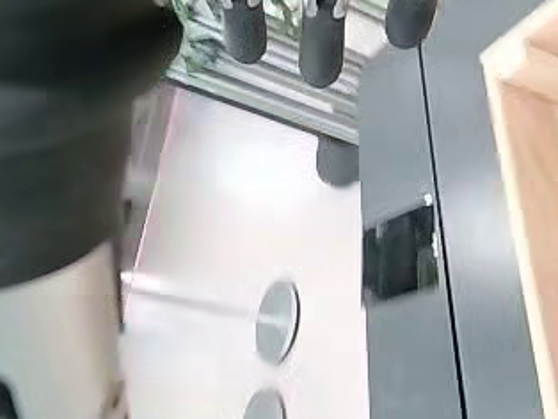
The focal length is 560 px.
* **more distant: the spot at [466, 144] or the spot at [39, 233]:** spot at [466, 144]
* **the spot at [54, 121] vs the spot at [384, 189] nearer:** spot at [54, 121]
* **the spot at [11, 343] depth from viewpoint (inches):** 3.0
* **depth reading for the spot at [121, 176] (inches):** 3.0
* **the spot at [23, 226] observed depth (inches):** 2.6
